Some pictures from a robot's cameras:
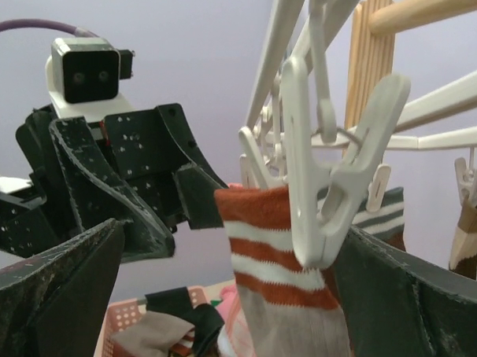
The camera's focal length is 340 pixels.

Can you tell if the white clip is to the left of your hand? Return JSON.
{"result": false}
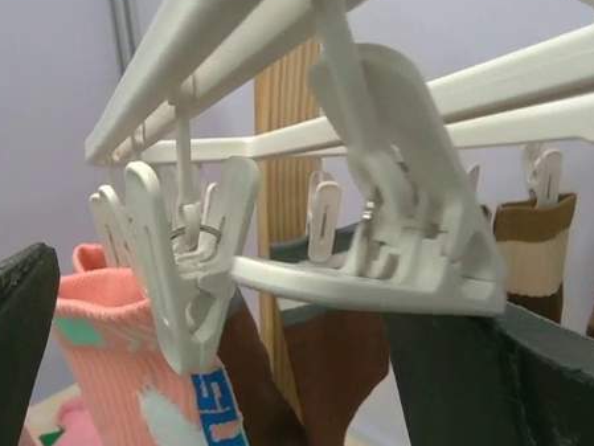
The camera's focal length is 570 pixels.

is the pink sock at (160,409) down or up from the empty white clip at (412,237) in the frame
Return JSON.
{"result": "down"}
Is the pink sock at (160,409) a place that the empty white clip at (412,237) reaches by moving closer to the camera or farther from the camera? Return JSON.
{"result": "farther"}
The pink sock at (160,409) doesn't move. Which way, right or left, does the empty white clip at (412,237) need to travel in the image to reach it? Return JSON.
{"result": "left"}
